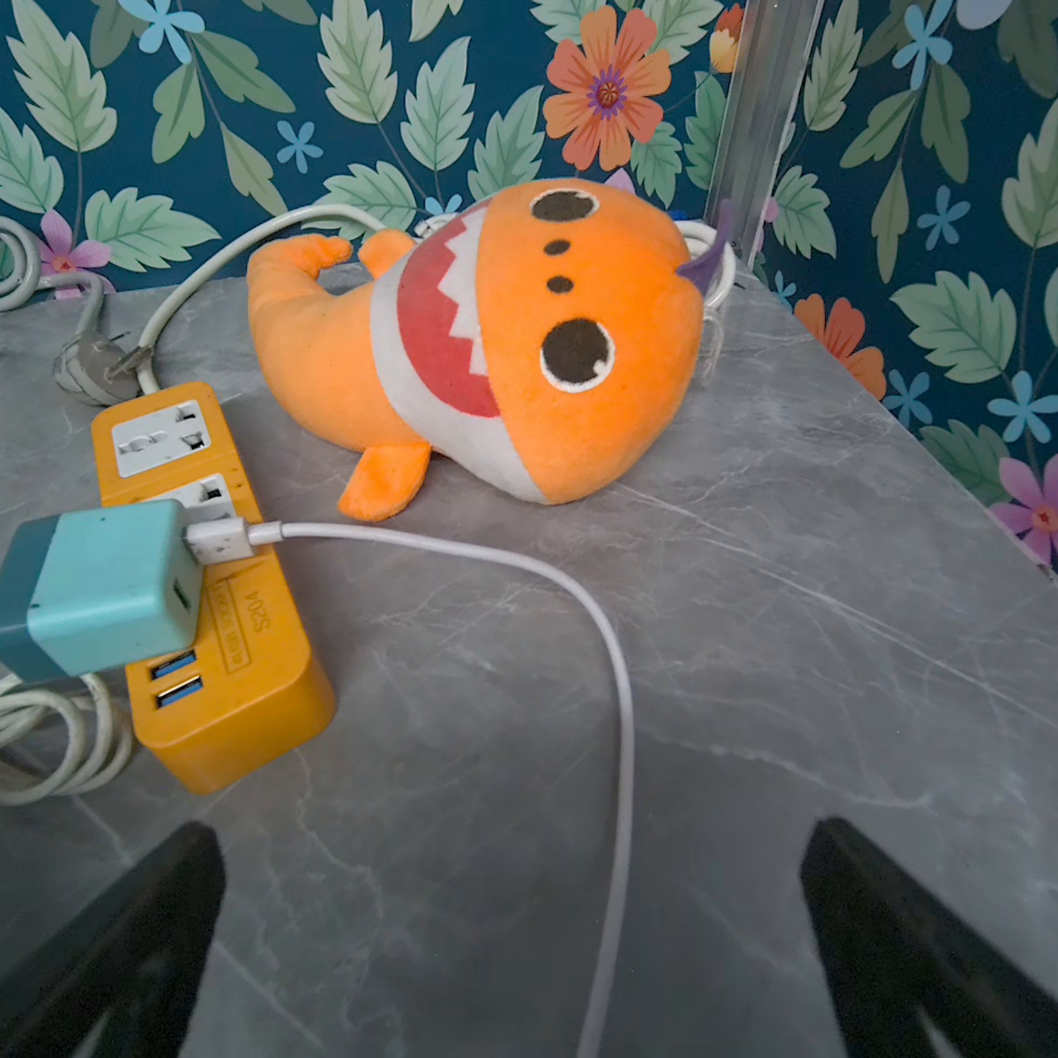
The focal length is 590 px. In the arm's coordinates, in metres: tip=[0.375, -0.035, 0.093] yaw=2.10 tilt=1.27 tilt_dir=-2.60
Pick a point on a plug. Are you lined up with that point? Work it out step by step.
Plug: at (95, 585)
Where the gripper would land if lowered straight down: (511, 971)
Error right in the image ≈ -0.109 m
Error up in the image ≈ 0.069 m
Image right, in the arm's axes = (cos(yaw), sin(yaw)) = (cos(2.10), sin(2.10)) = (-0.505, 0.863)
Image up, in the arm's axes = (-sin(yaw), cos(yaw)) = (-0.863, -0.505)
Move = error right × image right + error up × image up = -0.109 × (-0.505, 0.863) + 0.069 × (-0.863, -0.505) = (-0.005, -0.129) m
Goal = tip + move = (0.375, -0.035) + (-0.005, -0.129) = (0.370, -0.164) m
Length of the move = √((-0.005)² + (-0.129)²) = 0.129 m
Lined up (within 0.02 m)? 0.129 ≥ 0.02, so no
